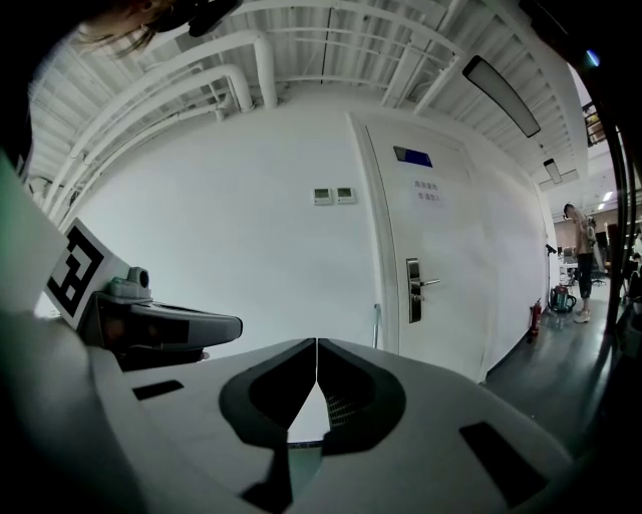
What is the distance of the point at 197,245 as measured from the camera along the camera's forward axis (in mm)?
543

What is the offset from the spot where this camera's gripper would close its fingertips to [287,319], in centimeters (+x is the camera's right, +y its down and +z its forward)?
(-12.7, 19.3, 46.8)

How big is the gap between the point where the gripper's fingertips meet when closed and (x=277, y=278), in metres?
0.505

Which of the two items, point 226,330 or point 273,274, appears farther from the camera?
point 273,274

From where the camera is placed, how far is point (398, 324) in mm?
632

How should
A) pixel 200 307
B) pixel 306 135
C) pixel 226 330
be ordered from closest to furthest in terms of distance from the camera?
pixel 226 330, pixel 200 307, pixel 306 135

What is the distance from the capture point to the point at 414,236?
66.7 centimetres

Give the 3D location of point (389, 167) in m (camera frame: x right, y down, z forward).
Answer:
(0.361, -0.479, 0.684)

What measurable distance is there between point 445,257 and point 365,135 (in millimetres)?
799

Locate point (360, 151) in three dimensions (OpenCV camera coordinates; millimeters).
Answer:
(199, -538, 653)

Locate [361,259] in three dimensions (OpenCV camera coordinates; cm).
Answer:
(17.4, 0.5, 63.3)

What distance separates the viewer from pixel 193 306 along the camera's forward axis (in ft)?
1.709

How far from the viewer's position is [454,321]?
661 mm

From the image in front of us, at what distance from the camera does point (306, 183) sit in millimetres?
625

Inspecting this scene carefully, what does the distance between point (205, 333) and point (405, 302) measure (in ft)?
2.459

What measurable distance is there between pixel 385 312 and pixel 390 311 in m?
0.031

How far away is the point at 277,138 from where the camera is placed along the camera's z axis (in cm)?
62.4

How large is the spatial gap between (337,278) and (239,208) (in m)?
0.511

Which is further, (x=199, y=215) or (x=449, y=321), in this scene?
(x=449, y=321)

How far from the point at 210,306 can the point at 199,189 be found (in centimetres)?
53.6

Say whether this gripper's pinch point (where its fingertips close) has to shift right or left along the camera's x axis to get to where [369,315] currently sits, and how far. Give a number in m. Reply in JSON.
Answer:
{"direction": "right", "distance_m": 0.220}

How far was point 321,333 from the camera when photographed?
0.587 meters

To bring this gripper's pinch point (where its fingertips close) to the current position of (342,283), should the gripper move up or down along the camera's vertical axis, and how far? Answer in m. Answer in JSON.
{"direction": "down", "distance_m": 0.051}

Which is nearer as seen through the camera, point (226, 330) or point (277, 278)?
point (226, 330)

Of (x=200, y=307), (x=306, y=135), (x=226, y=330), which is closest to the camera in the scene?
(x=226, y=330)

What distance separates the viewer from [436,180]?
28.04 inches

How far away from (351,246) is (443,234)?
1.805 ft
